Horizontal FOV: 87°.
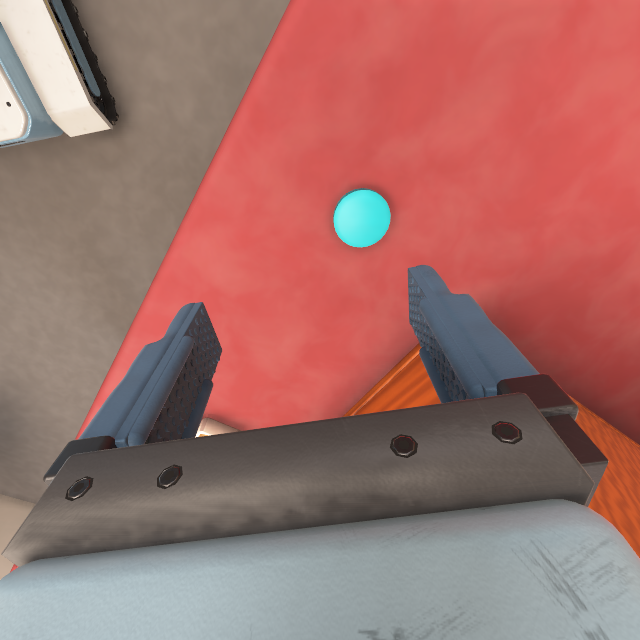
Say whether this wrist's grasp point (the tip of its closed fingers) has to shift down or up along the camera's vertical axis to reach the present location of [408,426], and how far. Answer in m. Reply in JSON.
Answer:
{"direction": "down", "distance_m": 0.024}

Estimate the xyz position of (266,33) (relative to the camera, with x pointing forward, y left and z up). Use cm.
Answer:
(77.9, 12.5, 66.7)

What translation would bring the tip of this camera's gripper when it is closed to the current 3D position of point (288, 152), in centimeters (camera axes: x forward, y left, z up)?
(8.5, 1.7, 11.6)

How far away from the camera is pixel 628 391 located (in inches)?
14.71

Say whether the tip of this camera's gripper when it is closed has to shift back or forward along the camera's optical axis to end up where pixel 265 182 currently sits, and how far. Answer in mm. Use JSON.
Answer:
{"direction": "forward", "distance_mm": 95}

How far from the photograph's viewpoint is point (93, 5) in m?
0.745

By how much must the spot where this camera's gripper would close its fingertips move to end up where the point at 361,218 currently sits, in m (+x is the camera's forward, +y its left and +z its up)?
(0.101, -0.037, 0.073)

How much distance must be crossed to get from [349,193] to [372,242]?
0.137 ft

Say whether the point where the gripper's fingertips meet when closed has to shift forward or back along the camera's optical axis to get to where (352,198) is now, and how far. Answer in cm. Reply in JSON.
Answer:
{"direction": "forward", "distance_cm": 9.4}

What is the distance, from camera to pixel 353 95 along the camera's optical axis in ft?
0.728

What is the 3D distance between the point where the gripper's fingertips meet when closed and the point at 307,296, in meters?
0.147

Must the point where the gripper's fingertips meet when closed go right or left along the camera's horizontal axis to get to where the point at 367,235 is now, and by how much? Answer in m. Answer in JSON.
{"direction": "right", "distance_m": 0.042}

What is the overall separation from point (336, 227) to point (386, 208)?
40mm

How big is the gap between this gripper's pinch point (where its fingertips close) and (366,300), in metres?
0.158

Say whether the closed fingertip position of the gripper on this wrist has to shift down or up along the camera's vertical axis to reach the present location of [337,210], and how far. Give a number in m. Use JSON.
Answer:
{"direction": "up", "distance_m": 0.079}

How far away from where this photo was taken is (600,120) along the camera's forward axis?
0.766ft

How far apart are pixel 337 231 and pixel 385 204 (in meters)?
0.041

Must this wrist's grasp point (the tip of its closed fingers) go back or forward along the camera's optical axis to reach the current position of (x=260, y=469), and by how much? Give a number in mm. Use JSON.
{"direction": "back", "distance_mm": 93}

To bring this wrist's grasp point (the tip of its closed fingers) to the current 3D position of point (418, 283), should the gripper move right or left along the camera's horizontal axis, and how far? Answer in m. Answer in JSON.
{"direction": "right", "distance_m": 0.043}

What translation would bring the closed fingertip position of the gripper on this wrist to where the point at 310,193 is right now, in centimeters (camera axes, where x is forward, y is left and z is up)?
(10.0, 0.2, 9.2)
